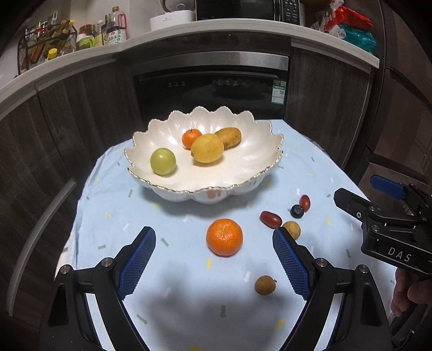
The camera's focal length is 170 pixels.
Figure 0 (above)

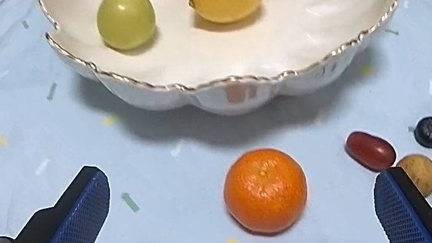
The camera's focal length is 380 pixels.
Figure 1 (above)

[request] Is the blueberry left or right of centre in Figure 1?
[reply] Right.
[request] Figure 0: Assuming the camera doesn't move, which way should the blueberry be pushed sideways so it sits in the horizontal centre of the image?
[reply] Left.
